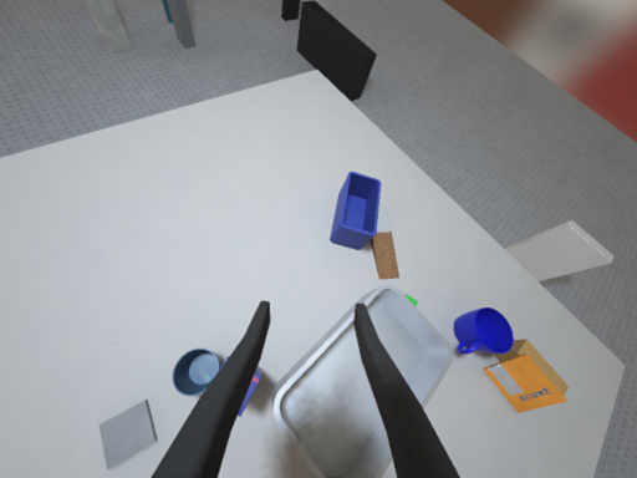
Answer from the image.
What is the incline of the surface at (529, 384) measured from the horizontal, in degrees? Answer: 54
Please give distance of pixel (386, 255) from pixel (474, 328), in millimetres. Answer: 234
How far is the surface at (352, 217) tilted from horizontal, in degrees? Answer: 0
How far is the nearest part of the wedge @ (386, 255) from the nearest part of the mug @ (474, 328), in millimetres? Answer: 159
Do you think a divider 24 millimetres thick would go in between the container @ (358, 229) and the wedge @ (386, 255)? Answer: no
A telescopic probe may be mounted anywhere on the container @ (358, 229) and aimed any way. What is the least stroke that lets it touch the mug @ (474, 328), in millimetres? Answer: 271
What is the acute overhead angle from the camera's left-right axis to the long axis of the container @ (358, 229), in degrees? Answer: 79
